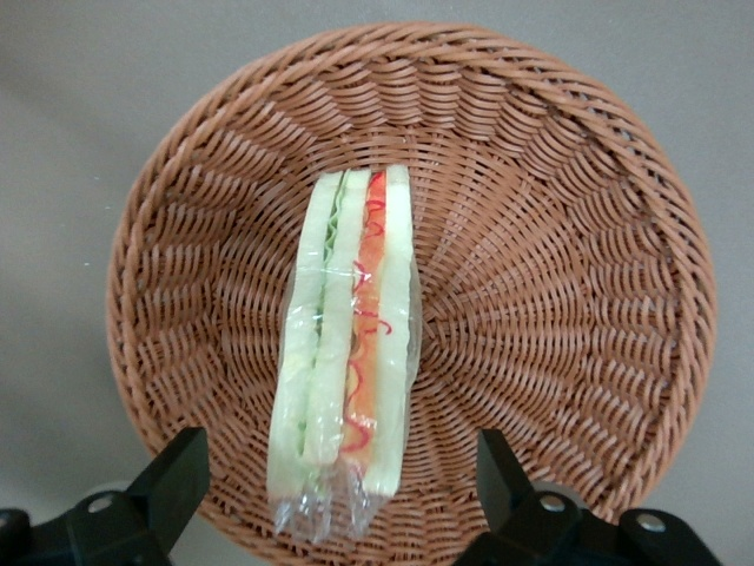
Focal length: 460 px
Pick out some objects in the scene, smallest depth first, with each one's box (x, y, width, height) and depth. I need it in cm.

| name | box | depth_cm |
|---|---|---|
| wrapped sandwich | [267, 165, 154, 374] | 17.3 |
| brown wicker basket | [108, 22, 607, 543] | 24.7 |

